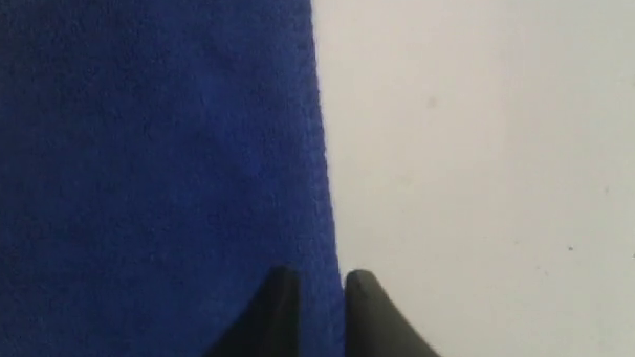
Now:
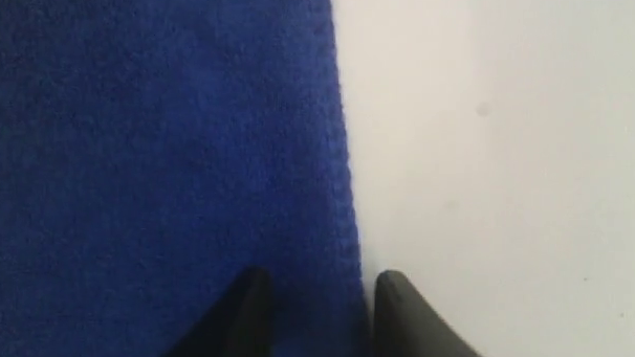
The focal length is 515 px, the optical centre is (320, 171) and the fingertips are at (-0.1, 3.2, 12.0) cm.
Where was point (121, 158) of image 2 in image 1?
[138, 144]
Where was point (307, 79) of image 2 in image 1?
[292, 84]
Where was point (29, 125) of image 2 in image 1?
[63, 114]
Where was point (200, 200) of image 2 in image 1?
[203, 182]
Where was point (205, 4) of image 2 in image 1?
[210, 22]
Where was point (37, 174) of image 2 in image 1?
[67, 154]
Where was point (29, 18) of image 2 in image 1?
[66, 27]
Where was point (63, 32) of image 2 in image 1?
[94, 40]
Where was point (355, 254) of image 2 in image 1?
[331, 234]
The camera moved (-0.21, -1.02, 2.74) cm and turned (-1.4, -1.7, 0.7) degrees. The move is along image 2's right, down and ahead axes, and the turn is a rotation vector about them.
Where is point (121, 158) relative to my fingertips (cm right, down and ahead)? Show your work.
In image 1: (138, 144)
Lens distortion: small
Without the rotation = (138, 144) rotated by (1.4, 1.7, -0.7) degrees = (154, 134)
Parallax in x = 154 - 121 = 33 px
Pixels from centre = 154 - 320 = -166 px
Depth = (focal length * move right - pixels from centre * move ahead) / parallax = (515 * (-0.21) - (-166) * 2.74) / 33 = (-108.15 - (-454.84)) / 33 = 346.69 / 33 = 10.5 cm
Right of the camera = (x - centre x) * depth / focal length = (121 - 320) * 10.5 / 515 = -4.1 cm
Down from the camera = (y - centre y) * depth / focal length = (158 - 171) * 10.5 / 515 = -0.3 cm
From the fingertips = (right, down, depth) - fingertips = (-4.1, -0.3, 10.5) - (-0.1, 3.2, 12.0) = (-4.0, -3.5, -1.5) cm
Between the fingers? no
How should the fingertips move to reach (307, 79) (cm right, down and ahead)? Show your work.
In image 1: (292, 84)
Lens distortion: small
Without the rotation = (292, 84) rotated by (1.4, 1.7, -0.7) degrees = (306, 71)
Parallax in y = 71 - 79 = -8 px, too small to triangulate
Depth: about 10.9 cm
Right of the camera = (x - centre x) * depth / focal length = (307 - 320) * 10.9 / 515 = -0.3 cm
Down from the camera = (y - centre y) * depth / focal length = (79 - 171) * 10.9 / 515 = -1.9 cm
From the fingertips = (right, down, depth) - fingertips = (-0.3, -1.9, 10.9) - (-0.1, 3.2, 12.0) = (-0.2, -5.1, -1.1) cm
Between the fingers? no
